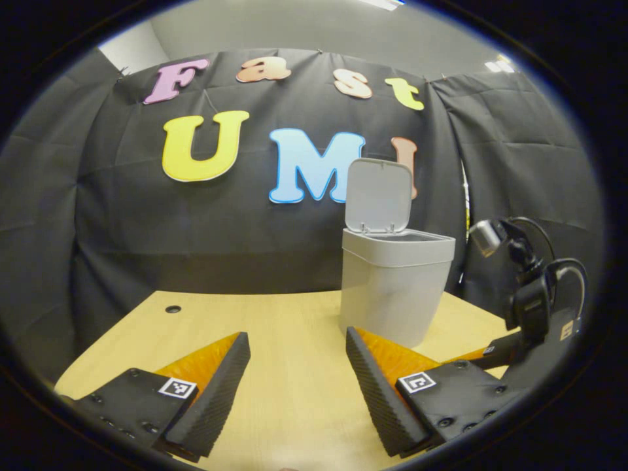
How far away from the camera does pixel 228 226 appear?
0.701 meters

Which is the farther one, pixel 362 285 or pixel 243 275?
pixel 243 275

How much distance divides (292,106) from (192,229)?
0.675m

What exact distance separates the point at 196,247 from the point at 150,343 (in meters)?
0.430

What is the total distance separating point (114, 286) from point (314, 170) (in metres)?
1.041

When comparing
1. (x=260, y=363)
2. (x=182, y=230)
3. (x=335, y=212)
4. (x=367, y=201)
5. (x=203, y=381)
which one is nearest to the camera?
(x=203, y=381)

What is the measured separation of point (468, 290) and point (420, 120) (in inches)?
39.94

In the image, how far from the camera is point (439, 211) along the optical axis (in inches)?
35.57

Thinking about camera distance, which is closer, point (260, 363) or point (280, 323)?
point (260, 363)

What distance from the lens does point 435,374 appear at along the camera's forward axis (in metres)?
0.065

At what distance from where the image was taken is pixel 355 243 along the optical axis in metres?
0.448

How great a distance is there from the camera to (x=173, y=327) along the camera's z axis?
0.450 metres

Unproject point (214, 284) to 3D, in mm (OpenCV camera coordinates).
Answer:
(-378, 212, 718)

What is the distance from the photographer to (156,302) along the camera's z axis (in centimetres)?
56.6

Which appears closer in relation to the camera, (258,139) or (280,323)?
(280,323)

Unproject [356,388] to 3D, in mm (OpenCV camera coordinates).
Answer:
(97, 341, 303)

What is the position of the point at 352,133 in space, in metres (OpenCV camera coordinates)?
(0.172, -0.479, 0.769)

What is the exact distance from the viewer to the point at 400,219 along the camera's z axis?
1.854 feet

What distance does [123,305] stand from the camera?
0.603m

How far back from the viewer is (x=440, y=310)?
2.000 ft

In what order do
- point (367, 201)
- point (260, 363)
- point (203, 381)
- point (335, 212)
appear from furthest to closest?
point (335, 212), point (367, 201), point (260, 363), point (203, 381)

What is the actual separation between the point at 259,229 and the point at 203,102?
65.5 centimetres

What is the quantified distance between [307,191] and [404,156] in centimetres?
50.9
